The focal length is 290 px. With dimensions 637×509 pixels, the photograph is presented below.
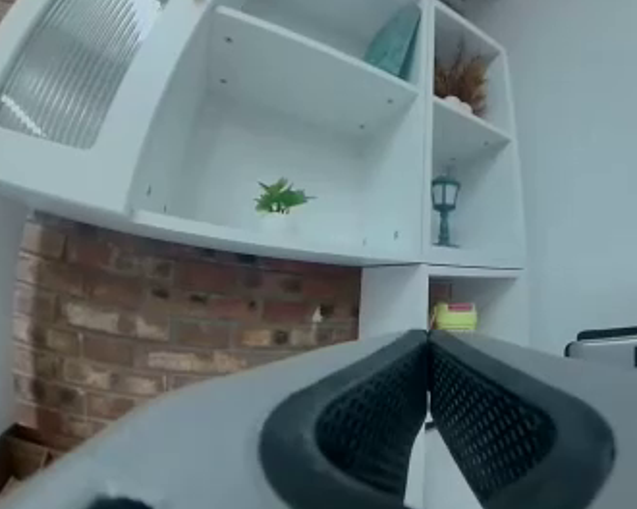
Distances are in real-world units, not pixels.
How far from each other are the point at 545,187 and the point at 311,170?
658mm

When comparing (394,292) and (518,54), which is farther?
(518,54)

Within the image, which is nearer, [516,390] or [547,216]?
[516,390]

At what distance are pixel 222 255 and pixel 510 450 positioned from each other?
2.165 ft

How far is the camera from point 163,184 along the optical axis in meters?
0.47

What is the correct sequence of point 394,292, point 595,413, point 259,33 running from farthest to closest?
point 394,292 → point 259,33 → point 595,413

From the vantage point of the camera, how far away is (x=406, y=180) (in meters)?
0.50

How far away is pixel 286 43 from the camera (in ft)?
1.36

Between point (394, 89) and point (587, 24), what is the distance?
74.8 cm

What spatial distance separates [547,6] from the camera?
1.871 ft

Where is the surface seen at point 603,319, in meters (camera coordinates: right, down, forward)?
(0.641, 0.199, 0.482)

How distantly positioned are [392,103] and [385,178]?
0.16 meters

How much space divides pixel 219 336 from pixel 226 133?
1.385 feet

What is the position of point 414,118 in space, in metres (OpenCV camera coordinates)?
(0.168, -0.255, 0.486)

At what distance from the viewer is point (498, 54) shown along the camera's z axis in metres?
0.59

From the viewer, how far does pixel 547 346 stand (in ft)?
2.06

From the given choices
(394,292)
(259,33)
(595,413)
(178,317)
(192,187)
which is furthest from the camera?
(178,317)

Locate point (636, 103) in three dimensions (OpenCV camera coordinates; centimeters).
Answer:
(75.2, -34.7, 36.0)

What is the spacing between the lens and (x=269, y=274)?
2.294 ft

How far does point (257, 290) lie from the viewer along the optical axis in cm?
69.1

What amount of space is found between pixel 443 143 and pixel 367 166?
0.21 meters

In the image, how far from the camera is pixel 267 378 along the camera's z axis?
0.301 ft
